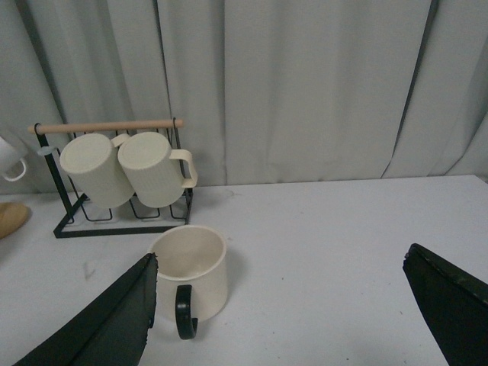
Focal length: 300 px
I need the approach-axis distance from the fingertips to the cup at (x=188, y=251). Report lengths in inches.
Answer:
9.7 in
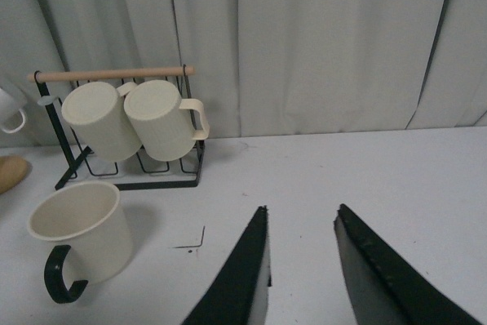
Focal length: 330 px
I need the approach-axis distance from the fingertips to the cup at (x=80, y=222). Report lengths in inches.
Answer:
8.9 in
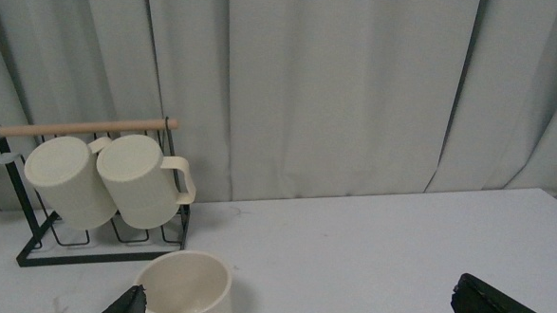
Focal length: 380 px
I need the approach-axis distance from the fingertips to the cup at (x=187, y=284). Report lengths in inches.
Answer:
9.7 in
